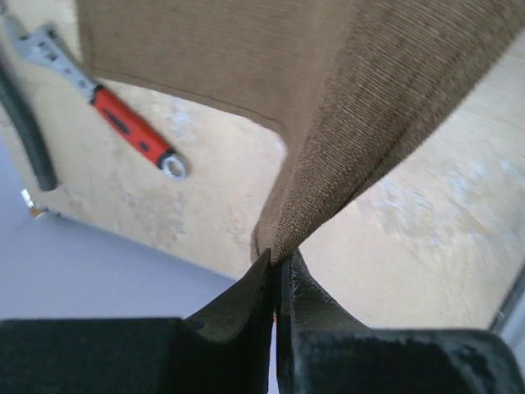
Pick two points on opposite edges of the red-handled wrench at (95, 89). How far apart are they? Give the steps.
Real span ≈ 23.7 cm
Endpoints: (6, 16), (176, 155)
Apparent span = √((176 - 6)² + (155 - 16)²) = 220 px
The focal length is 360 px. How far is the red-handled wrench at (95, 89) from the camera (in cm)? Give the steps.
Distance = focal length × real span / apparent span = 360 × 23.7 / 220 = 38.8 cm
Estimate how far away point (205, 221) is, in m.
0.453
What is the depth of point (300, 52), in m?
0.293
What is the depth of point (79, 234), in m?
0.617
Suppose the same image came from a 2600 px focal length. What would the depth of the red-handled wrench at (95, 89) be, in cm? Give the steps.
Distance = focal length × real span / apparent span = 2600 × 23.7 / 220 = 280.1 cm
